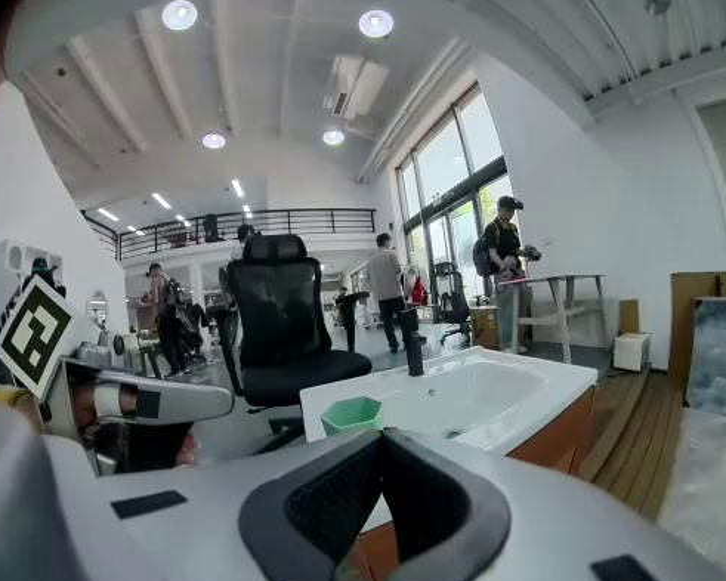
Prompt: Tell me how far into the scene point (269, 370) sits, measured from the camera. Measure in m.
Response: Around 0.88 meters

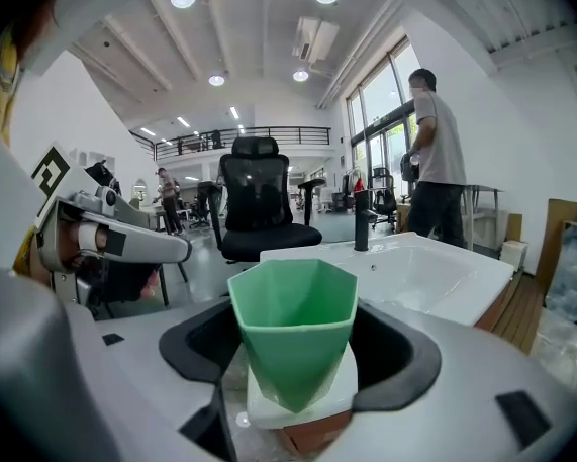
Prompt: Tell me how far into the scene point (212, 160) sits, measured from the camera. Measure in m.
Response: Around 5.10 meters

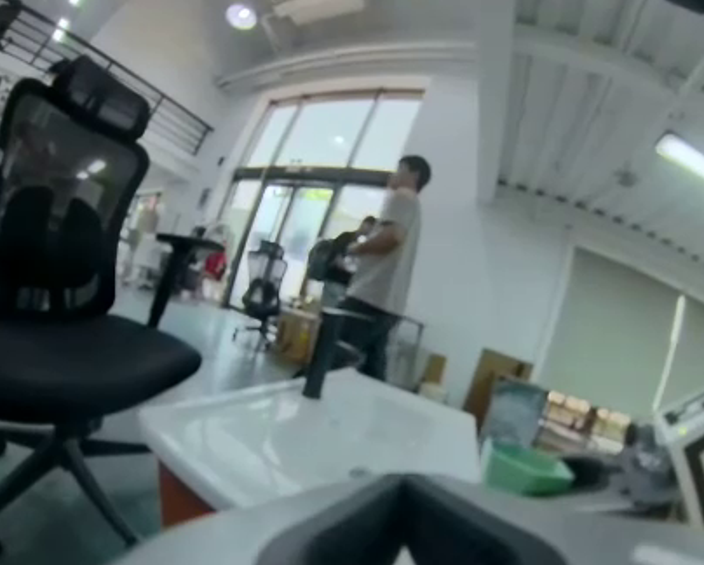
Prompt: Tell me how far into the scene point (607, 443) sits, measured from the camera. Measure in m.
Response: Around 1.74 meters

